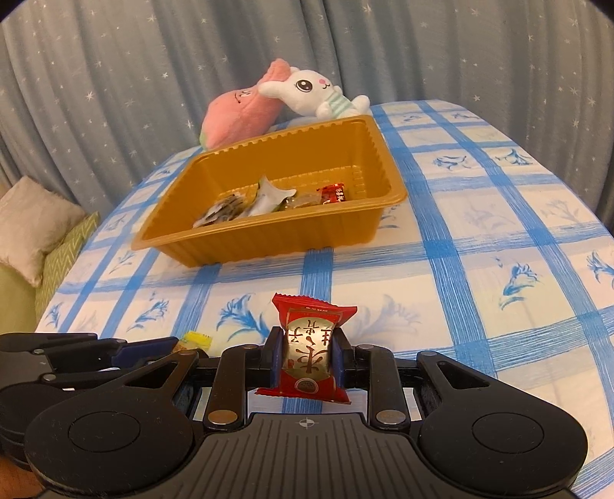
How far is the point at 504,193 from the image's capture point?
267 millimetres

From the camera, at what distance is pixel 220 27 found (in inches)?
21.20

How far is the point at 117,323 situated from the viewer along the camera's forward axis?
0.269 meters

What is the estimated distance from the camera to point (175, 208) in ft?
1.057

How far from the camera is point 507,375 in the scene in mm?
141

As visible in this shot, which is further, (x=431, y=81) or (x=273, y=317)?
(x=431, y=81)

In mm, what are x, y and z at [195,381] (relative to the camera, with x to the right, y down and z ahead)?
(-34, 36, 79)

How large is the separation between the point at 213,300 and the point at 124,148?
84.8 cm

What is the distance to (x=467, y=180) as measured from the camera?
0.299 metres

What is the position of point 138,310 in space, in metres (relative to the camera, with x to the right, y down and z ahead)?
(-0.185, 0.049, 0.277)

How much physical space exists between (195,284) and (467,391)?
0.275m

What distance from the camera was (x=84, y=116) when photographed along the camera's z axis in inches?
25.35

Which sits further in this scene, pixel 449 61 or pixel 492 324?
pixel 449 61

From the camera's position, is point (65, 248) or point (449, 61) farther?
point (65, 248)

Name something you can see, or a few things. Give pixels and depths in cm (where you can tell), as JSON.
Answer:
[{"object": "red snack packet", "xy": [308, 351], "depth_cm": 12.2}, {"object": "cushion", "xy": [30, 226]}, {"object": "candy", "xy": [197, 339]}]

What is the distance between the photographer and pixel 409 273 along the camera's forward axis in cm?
22.7

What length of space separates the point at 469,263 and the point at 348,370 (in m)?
0.180

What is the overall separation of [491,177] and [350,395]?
31.2 cm
